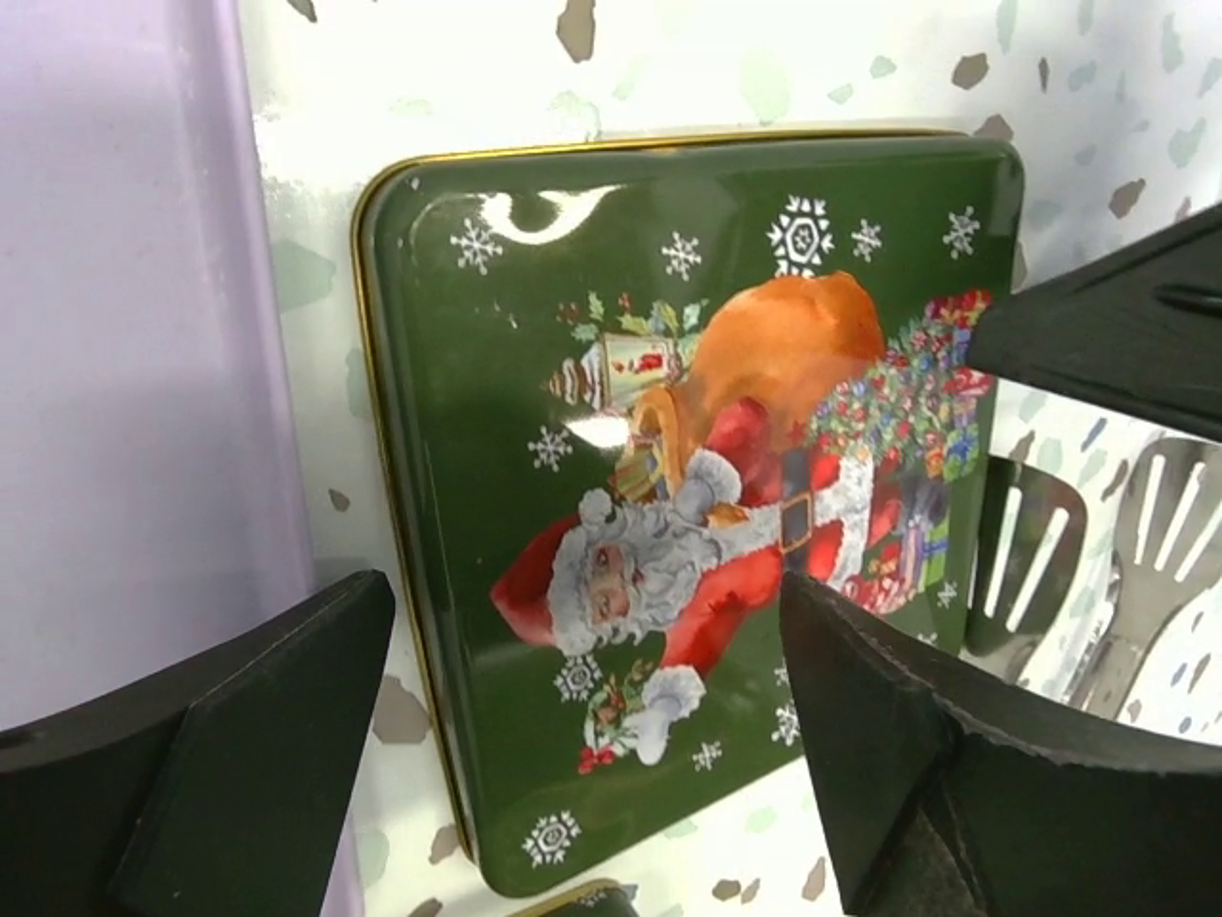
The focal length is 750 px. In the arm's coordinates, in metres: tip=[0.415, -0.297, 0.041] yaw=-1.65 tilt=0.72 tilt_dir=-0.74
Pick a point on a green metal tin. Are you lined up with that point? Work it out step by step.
Green metal tin: at (617, 449)
Spot straight below the gripper: (563, 570)
Offset right in the picture ≈ 0.012 m
Offset up in the picture ≈ 0.025 m
Picture right, in the arm's axes = (cos(yaw), sin(yaw)) = (cos(-1.65), sin(-1.65)) = (-0.079, -0.997)
Picture up, in the arm's axes = (-sin(yaw), cos(yaw)) = (0.997, -0.079)
Move = offset right × picture right + offset up × picture up = 0.012 × (-0.079, -0.997) + 0.025 × (0.997, -0.079) = (0.024, -0.014) m
Target = tip + move = (0.415, -0.297) + (0.024, -0.014) = (0.439, -0.311) m
Distance to move = √(0.024² + (-0.014)²) = 0.028 m
Lined up (within 0.02 m)? 0.028 ≥ 0.02, so no
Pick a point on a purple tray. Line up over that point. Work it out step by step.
Purple tray: at (155, 535)
Spot straight below the gripper: (563, 570)
Offset right in the picture ≈ -0.073 m
Offset up in the picture ≈ 0.016 m
Picture right, in the arm's axes = (cos(yaw), sin(yaw)) = (cos(-1.65), sin(-1.65)) = (-0.079, -0.997)
Picture up, in the arm's axes = (-sin(yaw), cos(yaw)) = (0.997, -0.079)
Move = offset right × picture right + offset up × picture up = -0.073 × (-0.079, -0.997) + 0.016 × (0.997, -0.079) = (0.022, 0.072) m
Target = tip + move = (0.415, -0.297) + (0.022, 0.072) = (0.437, -0.225) m
Distance to move = √(0.022² + 0.072²) = 0.075 m
Lined up already (within 0.02 m)? 0.075 ≥ 0.02, so no
